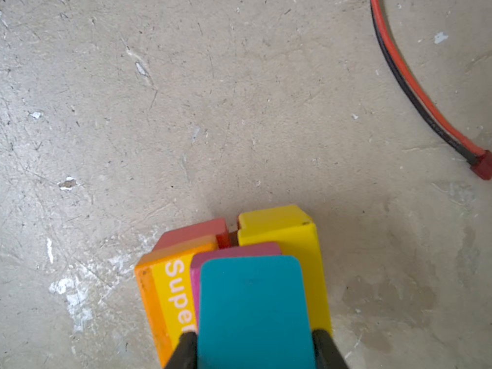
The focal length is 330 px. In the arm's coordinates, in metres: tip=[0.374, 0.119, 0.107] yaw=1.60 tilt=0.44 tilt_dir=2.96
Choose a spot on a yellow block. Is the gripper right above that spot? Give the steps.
Yellow block: at (283, 224)
Spot straight below the gripper: (248, 352)
Error right in the picture ≈ 0.017 m
Error up in the picture ≈ 0.029 m
Picture right, in the arm's axes = (cos(yaw), sin(yaw)) = (cos(1.60), sin(1.60)) = (-0.029, 1.000)
Picture up, in the arm's axes = (-sin(yaw), cos(yaw)) = (-1.000, -0.029)
Move = error right * picture right + error up * picture up = 0.017 * (-0.029, 1.000) + 0.029 * (-1.000, -0.029) = (-0.029, 0.016) m
Goal = tip + move = (0.374, 0.119) + (-0.029, 0.016) = (0.345, 0.135) m
Distance to move = sqrt((-0.029)^2 + 0.016^2) = 0.033 m
Lined up (within 0.02 m)? 0.033 >= 0.02, so no
